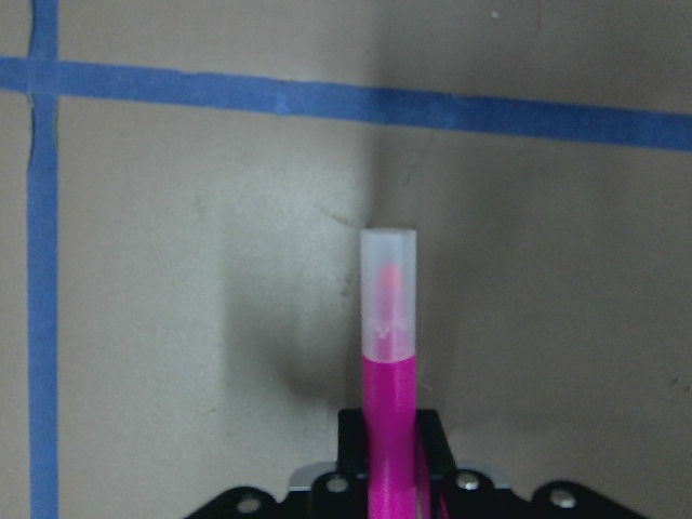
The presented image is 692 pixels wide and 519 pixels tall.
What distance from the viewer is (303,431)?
0.16m

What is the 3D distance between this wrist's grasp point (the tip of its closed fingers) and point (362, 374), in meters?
0.03

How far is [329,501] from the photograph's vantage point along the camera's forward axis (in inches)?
4.25

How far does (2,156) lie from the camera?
15.4cm

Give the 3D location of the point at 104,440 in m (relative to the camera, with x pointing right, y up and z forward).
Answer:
(-0.082, -0.060, 0.168)

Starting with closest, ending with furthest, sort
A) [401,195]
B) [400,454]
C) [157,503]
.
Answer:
[400,454], [401,195], [157,503]

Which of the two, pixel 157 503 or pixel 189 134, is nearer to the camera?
pixel 189 134

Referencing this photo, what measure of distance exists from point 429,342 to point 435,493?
2.03 inches

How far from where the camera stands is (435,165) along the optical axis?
0.483 ft

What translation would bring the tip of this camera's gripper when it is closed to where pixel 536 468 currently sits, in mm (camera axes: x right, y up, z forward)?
(48, -9, 0)

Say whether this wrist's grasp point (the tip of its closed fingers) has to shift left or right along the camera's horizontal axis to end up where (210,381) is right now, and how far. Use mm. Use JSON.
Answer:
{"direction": "left", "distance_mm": 57}

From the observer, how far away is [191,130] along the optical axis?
15.0cm

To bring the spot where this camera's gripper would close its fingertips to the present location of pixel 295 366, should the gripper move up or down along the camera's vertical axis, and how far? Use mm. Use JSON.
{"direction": "up", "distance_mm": 24}

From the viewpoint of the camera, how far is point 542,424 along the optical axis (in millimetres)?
158

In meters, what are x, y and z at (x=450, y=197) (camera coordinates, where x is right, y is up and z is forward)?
(0.030, 0.019, 0.148)

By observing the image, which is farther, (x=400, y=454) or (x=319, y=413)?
(x=319, y=413)

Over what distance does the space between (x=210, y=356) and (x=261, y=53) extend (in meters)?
0.09

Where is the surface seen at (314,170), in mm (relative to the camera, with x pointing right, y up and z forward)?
(-10, 27, 149)

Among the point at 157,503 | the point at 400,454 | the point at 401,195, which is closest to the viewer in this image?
the point at 400,454

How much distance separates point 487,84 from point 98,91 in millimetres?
114

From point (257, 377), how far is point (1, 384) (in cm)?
8.6

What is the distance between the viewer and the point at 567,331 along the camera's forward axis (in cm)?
15.3

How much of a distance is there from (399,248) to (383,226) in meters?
0.02

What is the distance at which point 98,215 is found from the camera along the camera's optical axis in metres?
0.15

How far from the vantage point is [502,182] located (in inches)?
5.77

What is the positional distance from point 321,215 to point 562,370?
0.289ft
